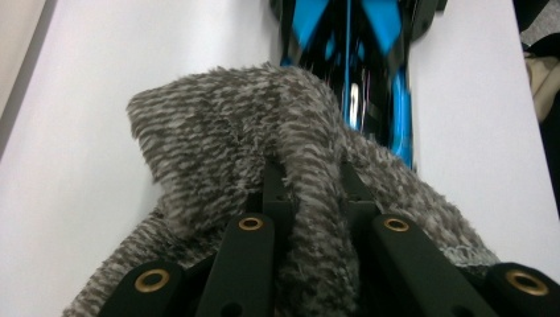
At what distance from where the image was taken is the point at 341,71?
0.130m

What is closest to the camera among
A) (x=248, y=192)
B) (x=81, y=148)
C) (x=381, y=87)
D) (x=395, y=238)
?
(x=395, y=238)

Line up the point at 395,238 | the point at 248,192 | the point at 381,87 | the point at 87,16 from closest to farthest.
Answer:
the point at 395,238, the point at 248,192, the point at 381,87, the point at 87,16

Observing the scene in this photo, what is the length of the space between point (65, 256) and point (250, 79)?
0.131m

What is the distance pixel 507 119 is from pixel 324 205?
14.3cm

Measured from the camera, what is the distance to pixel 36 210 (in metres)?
0.146

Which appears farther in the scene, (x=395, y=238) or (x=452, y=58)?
(x=452, y=58)

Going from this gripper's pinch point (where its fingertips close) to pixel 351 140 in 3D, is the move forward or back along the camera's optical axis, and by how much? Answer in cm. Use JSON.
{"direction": "back", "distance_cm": 2.0}

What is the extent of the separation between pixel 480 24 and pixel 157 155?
19.8cm

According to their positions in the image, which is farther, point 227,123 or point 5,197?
point 5,197

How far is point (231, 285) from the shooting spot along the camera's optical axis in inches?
1.97

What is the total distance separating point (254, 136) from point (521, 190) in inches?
5.59

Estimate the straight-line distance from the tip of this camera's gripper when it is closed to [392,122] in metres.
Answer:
0.050

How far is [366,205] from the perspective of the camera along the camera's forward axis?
73 mm

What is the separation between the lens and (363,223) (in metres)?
0.073

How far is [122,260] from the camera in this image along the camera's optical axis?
8.1 centimetres

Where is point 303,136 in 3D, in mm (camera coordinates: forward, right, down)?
(78, 6, -6)

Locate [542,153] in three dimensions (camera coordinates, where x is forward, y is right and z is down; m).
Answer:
(0.148, 0.136, -0.003)

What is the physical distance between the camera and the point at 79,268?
0.137 meters

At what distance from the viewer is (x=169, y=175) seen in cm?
7.9

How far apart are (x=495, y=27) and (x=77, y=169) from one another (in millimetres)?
254

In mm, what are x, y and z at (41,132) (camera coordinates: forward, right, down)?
(159, -134, -15)

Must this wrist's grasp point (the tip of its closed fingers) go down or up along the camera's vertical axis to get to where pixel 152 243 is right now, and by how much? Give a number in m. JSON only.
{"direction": "down", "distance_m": 0.017}

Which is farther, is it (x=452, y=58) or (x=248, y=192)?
(x=452, y=58)

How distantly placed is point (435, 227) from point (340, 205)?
0.083 feet

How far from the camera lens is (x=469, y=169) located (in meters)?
0.146

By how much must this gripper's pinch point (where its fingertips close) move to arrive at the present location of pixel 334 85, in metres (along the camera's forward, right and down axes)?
(0.016, 0.015, -0.041)
